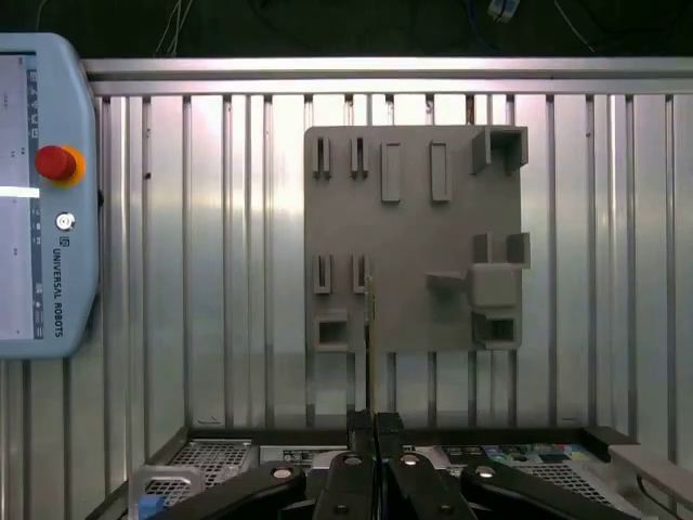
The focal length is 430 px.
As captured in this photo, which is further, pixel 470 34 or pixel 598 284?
pixel 470 34

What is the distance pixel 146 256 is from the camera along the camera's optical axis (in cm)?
42.0

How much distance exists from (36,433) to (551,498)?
48.4 cm

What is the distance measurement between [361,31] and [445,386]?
116.0cm

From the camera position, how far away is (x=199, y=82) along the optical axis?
16.50 inches

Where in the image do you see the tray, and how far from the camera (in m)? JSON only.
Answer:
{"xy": [433, 228], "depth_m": 0.412}

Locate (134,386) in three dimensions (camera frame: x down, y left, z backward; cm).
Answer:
(11.7, 20.5, -41.7)

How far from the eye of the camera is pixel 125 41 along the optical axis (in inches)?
49.74

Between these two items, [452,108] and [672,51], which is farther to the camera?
[672,51]

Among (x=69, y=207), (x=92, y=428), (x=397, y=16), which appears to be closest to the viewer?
(x=69, y=207)

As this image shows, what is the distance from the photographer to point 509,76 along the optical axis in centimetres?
42.7

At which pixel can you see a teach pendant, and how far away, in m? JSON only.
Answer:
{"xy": [43, 195], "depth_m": 0.382}

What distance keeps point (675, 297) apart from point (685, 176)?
121 millimetres

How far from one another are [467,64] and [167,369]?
421mm

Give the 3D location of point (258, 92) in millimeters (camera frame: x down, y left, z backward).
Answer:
(-171, 85, -421)

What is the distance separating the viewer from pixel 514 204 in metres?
0.414

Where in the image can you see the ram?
[368,326]

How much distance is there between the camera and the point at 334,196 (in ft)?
1.355

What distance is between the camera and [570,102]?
1.384ft

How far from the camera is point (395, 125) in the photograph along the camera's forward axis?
41.4cm
